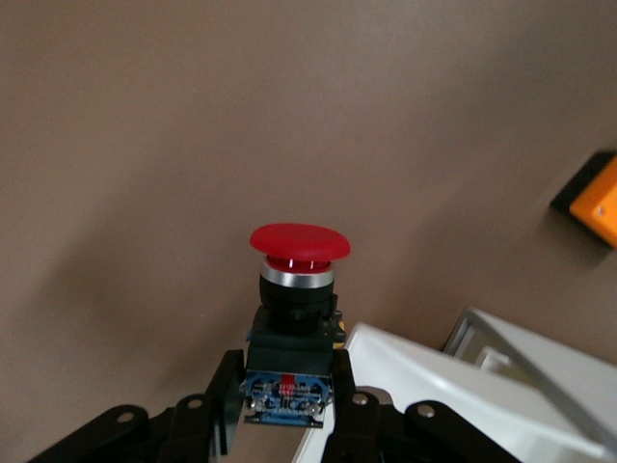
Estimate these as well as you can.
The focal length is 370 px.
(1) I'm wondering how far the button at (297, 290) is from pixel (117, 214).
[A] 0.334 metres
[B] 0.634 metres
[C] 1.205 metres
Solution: A
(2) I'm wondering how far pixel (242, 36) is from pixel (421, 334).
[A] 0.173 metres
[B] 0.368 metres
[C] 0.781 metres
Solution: B
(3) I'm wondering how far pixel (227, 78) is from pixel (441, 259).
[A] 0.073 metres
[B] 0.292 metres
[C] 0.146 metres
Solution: B
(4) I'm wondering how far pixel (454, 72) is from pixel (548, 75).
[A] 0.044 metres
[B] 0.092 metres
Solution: B
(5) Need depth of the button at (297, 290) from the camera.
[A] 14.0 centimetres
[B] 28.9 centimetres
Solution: A
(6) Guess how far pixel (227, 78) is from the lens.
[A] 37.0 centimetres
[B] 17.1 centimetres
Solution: A
